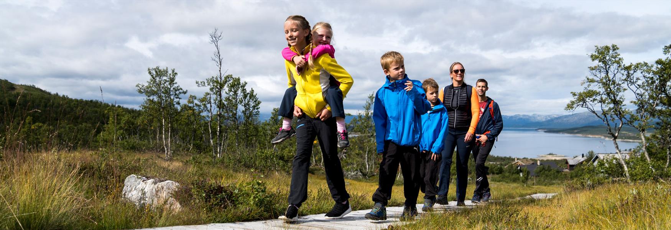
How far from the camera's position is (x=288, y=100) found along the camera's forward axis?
393 centimetres

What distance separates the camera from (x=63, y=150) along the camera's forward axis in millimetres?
5480

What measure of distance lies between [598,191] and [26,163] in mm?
8343

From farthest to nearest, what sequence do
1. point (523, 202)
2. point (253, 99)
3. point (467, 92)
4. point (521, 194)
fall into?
point (253, 99)
point (521, 194)
point (523, 202)
point (467, 92)

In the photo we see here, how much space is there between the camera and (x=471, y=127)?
5.72 metres

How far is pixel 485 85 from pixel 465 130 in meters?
1.09

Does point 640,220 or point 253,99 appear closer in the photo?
point 640,220

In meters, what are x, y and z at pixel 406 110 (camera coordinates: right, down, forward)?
(0.72, -0.05, 4.04)

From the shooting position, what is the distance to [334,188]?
12.9ft

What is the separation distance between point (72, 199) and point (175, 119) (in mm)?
52846

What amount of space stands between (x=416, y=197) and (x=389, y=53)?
1.55m

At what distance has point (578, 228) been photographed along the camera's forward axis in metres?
3.18

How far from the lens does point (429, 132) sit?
4.55 meters

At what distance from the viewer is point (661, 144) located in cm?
3275

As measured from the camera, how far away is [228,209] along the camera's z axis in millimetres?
4027

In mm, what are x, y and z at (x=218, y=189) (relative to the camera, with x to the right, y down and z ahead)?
(-1274, 814, 4320)

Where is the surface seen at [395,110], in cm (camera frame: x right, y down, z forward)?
(62, -4, 407)

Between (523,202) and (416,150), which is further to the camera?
(523,202)

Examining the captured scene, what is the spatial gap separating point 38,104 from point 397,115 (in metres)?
62.2

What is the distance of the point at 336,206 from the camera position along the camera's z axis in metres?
4.00

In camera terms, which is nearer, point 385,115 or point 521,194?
point 385,115

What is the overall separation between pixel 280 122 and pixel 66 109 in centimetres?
4688

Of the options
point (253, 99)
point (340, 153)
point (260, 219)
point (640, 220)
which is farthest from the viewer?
point (340, 153)
